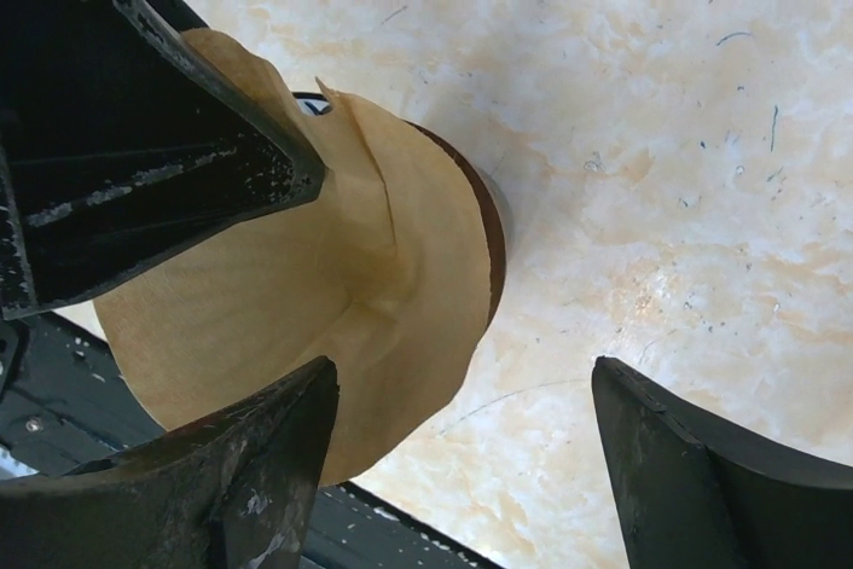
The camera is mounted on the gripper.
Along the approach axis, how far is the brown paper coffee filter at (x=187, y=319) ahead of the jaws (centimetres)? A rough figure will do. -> 1 centimetre.
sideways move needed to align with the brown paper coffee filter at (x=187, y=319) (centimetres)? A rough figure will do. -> Left 8 centimetres.
